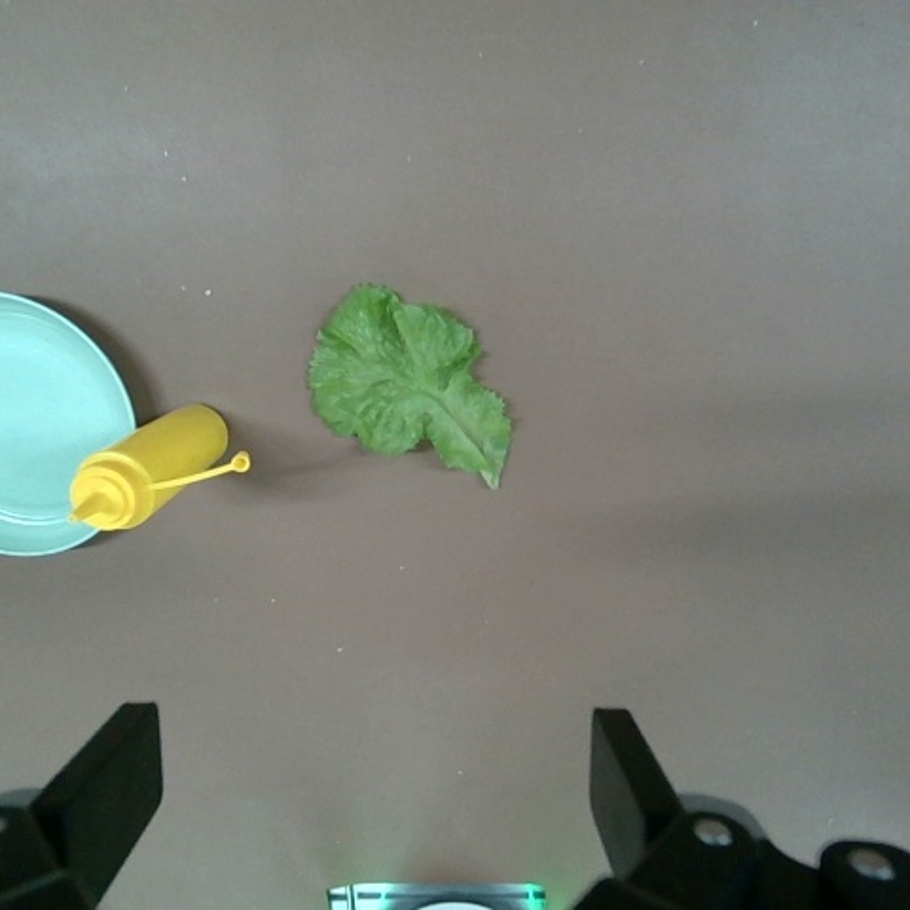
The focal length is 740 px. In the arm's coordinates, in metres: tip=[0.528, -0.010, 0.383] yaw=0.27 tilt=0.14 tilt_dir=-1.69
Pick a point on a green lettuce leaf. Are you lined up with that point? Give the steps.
Green lettuce leaf: at (391, 368)
Going straight down, the gripper lands at: (439, 414)
Offset right in the picture ≈ -0.034 m
Offset up in the picture ≈ 0.032 m
Picture right, in the arm's axes = (cos(yaw), sin(yaw)) = (cos(0.27), sin(0.27)) = (0.964, 0.267)
Picture up, in the arm's axes = (-sin(yaw), cos(yaw)) = (-0.267, 0.964)
Move = offset right · picture right + offset up · picture up = -0.034 · (0.964, 0.267) + 0.032 · (-0.267, 0.964) = (-0.041, 0.022) m
New position = tip + move = (0.528, -0.010) + (-0.041, 0.022) = (0.487, 0.012) m
Distance to move = √((-0.041)² + 0.022²) = 0.047 m
Lined up (within 0.02 m)? 0.047 ≥ 0.02, so no
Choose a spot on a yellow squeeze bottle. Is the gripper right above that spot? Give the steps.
Yellow squeeze bottle: at (126, 482)
Going straight down, the gripper lands at: (439, 414)
Offset right in the picture ≈ -0.168 m
Offset up in the picture ≈ -0.013 m
Picture right, in the arm's axes = (cos(yaw), sin(yaw)) = (cos(0.27), sin(0.27)) = (0.964, 0.267)
Picture up, in the arm's axes = (-sin(yaw), cos(yaw)) = (-0.267, 0.964)
Move = offset right · picture right + offset up · picture up = -0.168 · (0.964, 0.267) + (-0.013) · (-0.267, 0.964) = (-0.158, -0.057) m
New position = tip + move = (0.528, -0.010) + (-0.158, -0.057) = (0.370, -0.067) m
Distance to move = √((-0.158)² + (-0.057)²) = 0.168 m
Lined up (within 0.02 m)? 0.168 ≥ 0.02, so no
